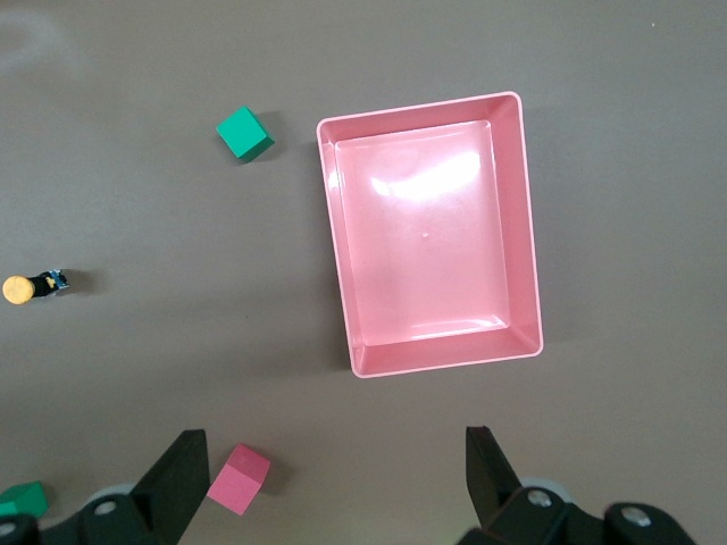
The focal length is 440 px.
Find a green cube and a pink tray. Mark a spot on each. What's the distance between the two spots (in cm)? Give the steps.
Green cube: at (243, 133), depth ≈ 56.8 cm
Pink tray: at (427, 192), depth ≈ 61.5 cm
Gap across the image ≈ 25.4 cm
Depth gap = 61.5 − 56.8 = 4.7 cm
Straight-line distance = √(gap across the image² + depth gap²) = √(25.4² + 4.7²) = 25.8 cm
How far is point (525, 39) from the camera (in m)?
0.583
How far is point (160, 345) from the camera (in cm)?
66.1
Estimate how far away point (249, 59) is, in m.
0.597
